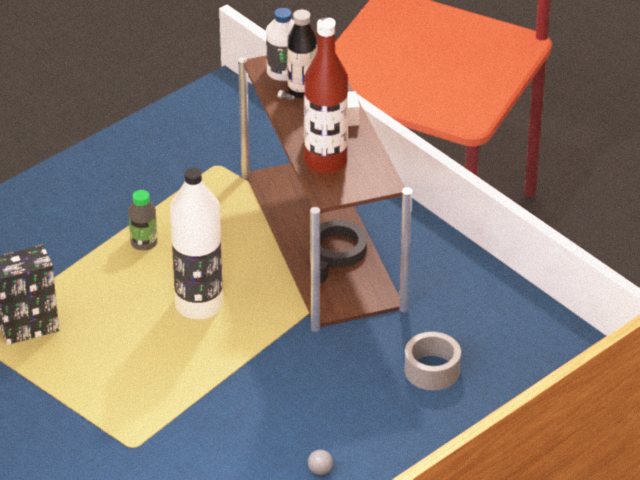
Tell me the distance from the camera to the ball @ [320, 462].
4.12 meters
Could you tell me how far apart the ball @ [320, 462] and the bottle @ [196, 249] really are?
0.47 meters
Taking depth into account, what's the distance between the point at [221, 159] and the point at [336, 87]?
0.64 meters
How far back from the lens is the point at [542, 297]?
4.48 meters
